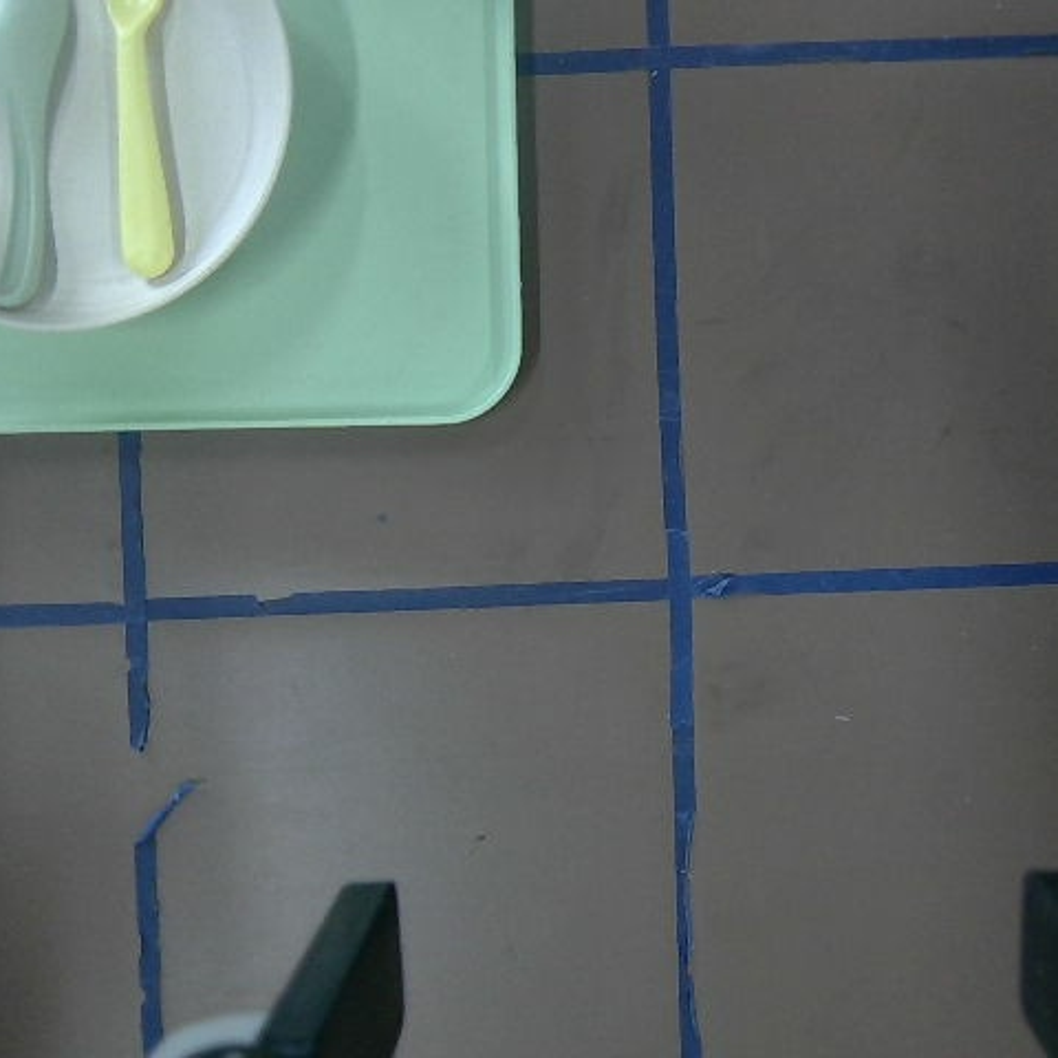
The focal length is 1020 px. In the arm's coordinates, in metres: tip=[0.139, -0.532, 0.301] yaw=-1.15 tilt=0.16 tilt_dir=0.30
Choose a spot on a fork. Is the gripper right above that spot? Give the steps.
Fork: pixel (146, 214)
Where the gripper would land: (650, 693)
Offset right in the picture: about -0.214 m
Offset up in the picture: about 0.216 m
Picture right, in the arm's axes = (cos(yaw), sin(yaw)) = (cos(-1.15), sin(-1.15)) = (0.408, -0.913)
Picture up, in the arm's axes = (-sin(yaw), cos(yaw)) = (0.913, 0.408)
Move = offset right * picture right + offset up * picture up = -0.214 * (0.408, -0.913) + 0.216 * (0.913, 0.408) = (0.110, 0.284) m
Goal = tip + move = (0.139, -0.532) + (0.110, 0.284) = (0.249, -0.248) m
Length of the move = sqrt(0.110^2 + 0.284^2) = 0.305 m
Lined up (within 0.02 m)? 0.305 >= 0.02, so no
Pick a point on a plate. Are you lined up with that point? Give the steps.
Plate: pixel (219, 49)
Where the gripper would land: (650, 693)
Offset right in the picture: about -0.183 m
Offset up in the picture: about 0.291 m
Picture right, in the arm's axes = (cos(yaw), sin(yaw)) = (cos(-1.15), sin(-1.15)) = (0.408, -0.913)
Picture up, in the arm's axes = (-sin(yaw), cos(yaw)) = (0.913, 0.408)
Move = offset right * picture right + offset up * picture up = -0.183 * (0.408, -0.913) + 0.291 * (0.913, 0.408) = (0.191, 0.286) m
Goal = tip + move = (0.139, -0.532) + (0.191, 0.286) = (0.330, -0.246) m
Length of the move = sqrt(0.191^2 + 0.286^2) = 0.344 m
Lined up (within 0.02 m)? 0.344 >= 0.02, so no
